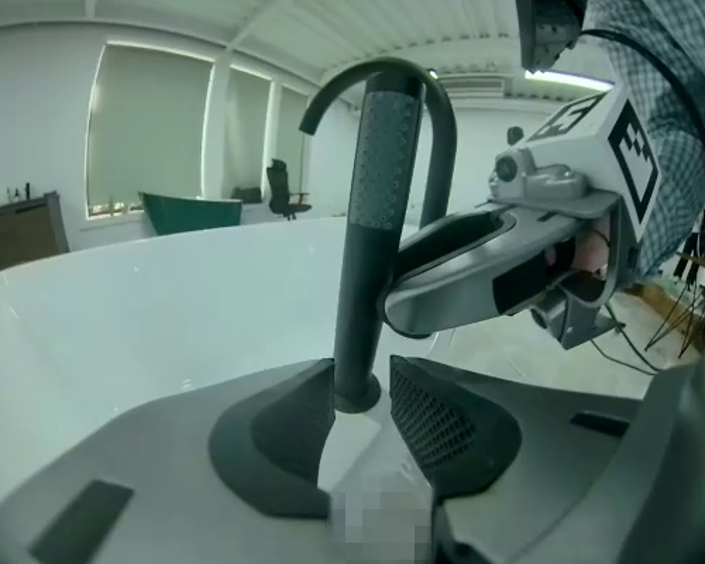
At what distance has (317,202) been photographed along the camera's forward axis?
14.440 feet

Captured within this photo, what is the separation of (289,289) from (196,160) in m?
3.193

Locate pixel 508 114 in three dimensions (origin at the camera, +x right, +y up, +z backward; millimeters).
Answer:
(2850, 2937, -2585)

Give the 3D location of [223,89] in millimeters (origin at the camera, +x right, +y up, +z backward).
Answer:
(-2029, 2834, -2173)

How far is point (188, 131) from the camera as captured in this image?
2190 mm

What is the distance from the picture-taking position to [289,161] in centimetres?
363.0

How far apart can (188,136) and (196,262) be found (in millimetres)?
3228

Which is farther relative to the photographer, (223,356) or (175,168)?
(175,168)

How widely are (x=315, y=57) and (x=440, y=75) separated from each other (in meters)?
2.137

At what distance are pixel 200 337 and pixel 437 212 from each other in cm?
76.4

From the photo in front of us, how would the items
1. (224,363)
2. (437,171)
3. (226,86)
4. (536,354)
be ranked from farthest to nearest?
(226,86) > (536,354) > (224,363) > (437,171)

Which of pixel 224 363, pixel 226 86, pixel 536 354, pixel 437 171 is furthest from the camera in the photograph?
pixel 226 86

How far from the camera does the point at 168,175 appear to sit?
226.7 centimetres

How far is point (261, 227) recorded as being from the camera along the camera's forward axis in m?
0.770

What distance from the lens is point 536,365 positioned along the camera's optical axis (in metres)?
0.943

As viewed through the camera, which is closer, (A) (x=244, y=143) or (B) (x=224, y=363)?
(B) (x=224, y=363)

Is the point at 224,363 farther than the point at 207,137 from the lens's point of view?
No

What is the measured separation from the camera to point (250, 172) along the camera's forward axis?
10.424 ft

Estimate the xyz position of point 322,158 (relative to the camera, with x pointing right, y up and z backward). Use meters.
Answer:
(-0.666, 2.599, -4.031)

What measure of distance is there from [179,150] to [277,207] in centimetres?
175.7

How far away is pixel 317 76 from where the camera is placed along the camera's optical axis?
2.833 m

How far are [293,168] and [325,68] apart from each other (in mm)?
2025

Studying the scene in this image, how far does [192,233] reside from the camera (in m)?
0.570
